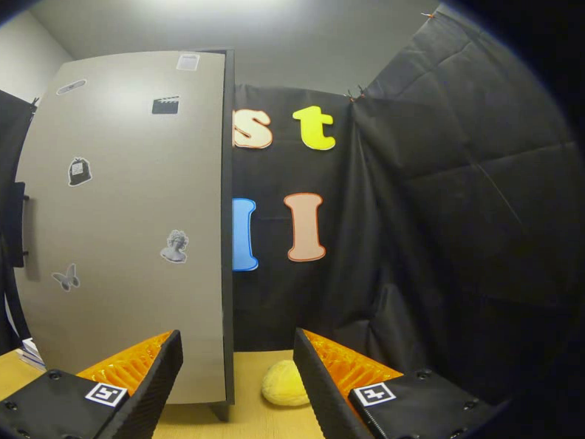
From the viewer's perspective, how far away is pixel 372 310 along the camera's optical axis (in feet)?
3.108

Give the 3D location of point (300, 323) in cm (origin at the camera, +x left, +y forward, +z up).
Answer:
(-5.2, 93.0, -48.0)

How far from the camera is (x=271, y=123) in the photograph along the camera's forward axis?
38.49 inches

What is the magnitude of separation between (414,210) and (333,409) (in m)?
0.813

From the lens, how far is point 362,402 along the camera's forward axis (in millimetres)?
63

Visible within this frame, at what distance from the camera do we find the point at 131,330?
0.768 ft

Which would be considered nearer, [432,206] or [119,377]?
[119,377]

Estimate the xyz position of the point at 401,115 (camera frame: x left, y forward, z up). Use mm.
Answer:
(-423, 760, 435)

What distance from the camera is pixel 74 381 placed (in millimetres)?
42

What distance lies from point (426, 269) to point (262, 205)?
646mm

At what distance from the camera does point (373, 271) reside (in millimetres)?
969

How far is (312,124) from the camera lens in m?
1.039

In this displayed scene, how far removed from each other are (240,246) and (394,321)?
693 millimetres

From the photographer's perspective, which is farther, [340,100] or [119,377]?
[340,100]

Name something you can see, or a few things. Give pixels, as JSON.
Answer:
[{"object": "handle", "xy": [18, 224]}]

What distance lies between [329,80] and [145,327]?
4.587ft

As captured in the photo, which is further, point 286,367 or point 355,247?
point 355,247

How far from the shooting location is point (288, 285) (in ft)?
3.040
